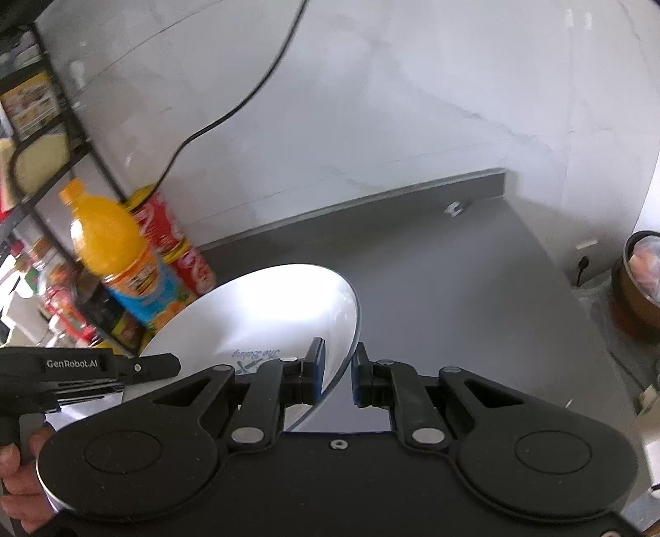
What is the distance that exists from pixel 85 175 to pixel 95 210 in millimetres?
190

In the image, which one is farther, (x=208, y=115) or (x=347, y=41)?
(x=208, y=115)

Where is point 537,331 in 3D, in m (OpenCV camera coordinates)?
(0.232, 0.068, 0.302)

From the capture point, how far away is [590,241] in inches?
23.77

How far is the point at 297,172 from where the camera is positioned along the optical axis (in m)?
0.425

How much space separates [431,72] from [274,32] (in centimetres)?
20.8

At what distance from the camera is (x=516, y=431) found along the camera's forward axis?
5.2cm

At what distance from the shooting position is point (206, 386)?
75 millimetres

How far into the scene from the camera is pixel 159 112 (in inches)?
12.68

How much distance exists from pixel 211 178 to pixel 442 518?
46.6cm

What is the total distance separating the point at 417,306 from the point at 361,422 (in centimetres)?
15.7

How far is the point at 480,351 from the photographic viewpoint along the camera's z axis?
0.309 metres

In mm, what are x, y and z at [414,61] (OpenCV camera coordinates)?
(96, -274, 319)

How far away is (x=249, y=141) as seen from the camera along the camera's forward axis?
38.1cm

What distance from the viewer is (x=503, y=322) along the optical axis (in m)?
0.323

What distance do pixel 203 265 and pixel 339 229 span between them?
23.2cm

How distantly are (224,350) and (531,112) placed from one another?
1.721 feet

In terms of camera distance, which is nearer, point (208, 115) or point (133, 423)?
point (133, 423)

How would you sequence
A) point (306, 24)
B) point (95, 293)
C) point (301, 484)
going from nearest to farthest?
1. point (301, 484)
2. point (306, 24)
3. point (95, 293)

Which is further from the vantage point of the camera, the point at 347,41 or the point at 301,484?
the point at 347,41

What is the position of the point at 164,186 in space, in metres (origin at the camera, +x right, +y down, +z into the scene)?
(-0.271, -0.135, 0.405)

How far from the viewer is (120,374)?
14.4 cm

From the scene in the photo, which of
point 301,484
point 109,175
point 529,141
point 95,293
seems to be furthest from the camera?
point 529,141
